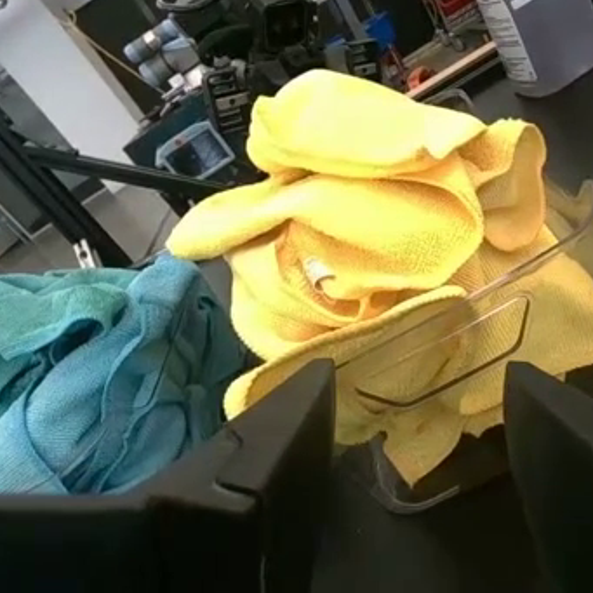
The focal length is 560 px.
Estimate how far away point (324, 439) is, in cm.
8.9
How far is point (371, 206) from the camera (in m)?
0.248
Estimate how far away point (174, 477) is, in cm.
6.1
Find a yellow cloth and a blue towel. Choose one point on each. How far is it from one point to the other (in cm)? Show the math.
Yellow cloth: at (390, 218), depth ≈ 24.3 cm
Blue towel: at (96, 352), depth ≈ 31.9 cm
Gap in the image plane ≈ 17.8 cm
Depth gap = 31.9 - 24.3 = 7.6 cm
Total distance = √(gap in the image plane² + depth gap²) = √(17.8² + 7.6²) = 19.4 cm
